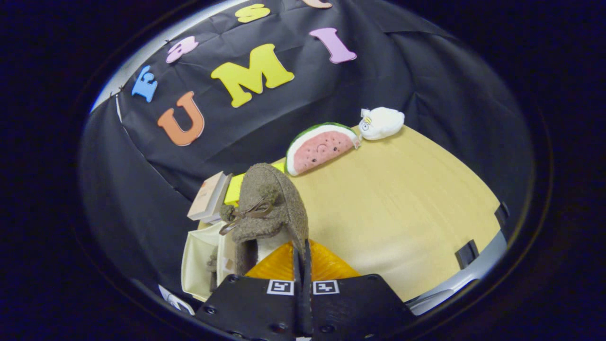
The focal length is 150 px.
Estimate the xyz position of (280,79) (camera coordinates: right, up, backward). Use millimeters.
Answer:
(-131, 528, -607)

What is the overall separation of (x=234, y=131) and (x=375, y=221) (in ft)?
2.57

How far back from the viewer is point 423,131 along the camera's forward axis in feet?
2.53

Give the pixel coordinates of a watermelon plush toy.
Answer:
[320,148]

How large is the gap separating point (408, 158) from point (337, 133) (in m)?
0.28

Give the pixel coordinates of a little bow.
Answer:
(270, 208)

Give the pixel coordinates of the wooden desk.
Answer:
(402, 213)

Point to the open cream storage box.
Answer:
(197, 264)

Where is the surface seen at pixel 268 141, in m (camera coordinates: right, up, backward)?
(-0.213, 0.196, -0.795)

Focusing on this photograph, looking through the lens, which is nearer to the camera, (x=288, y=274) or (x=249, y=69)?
(x=288, y=274)

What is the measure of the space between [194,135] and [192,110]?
0.17 meters

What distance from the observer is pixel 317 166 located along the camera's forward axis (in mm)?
606

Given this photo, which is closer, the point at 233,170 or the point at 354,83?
the point at 354,83

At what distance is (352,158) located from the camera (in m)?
0.56

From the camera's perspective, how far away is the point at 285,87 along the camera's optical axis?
63.8 cm

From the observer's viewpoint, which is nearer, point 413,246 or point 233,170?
point 413,246

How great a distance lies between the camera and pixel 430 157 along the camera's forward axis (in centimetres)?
38.8

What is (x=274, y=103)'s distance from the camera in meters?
0.68

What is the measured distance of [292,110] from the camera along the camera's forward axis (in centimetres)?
71.8

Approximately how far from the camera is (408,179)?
0.38 metres
